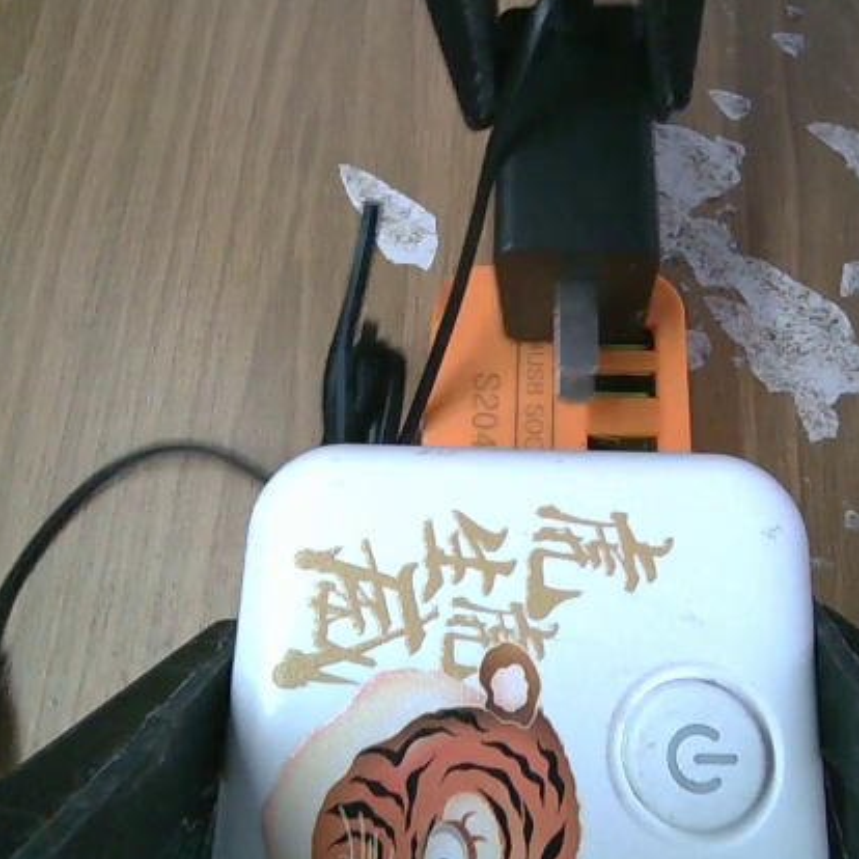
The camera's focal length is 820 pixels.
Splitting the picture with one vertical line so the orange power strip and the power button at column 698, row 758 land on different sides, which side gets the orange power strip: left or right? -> left
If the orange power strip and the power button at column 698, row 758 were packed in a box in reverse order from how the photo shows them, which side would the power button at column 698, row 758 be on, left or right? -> left
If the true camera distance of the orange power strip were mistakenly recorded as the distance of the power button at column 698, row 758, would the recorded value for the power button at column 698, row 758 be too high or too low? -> too high
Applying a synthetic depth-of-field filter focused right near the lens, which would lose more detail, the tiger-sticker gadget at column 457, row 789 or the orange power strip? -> the orange power strip
